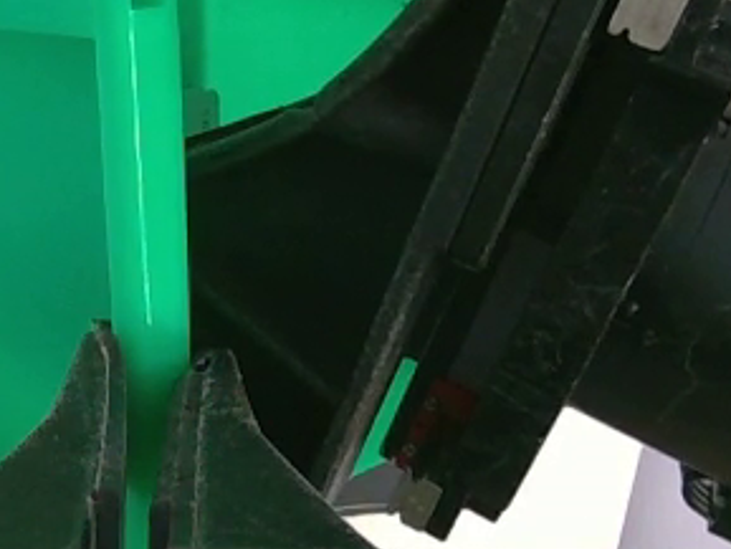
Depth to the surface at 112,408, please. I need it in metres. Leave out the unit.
0.111
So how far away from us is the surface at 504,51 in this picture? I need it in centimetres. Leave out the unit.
11.9
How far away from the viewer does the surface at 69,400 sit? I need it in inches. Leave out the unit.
4.4
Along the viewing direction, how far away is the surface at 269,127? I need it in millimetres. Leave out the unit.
143
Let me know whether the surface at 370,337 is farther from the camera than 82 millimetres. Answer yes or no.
Yes
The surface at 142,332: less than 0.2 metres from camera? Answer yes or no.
Yes
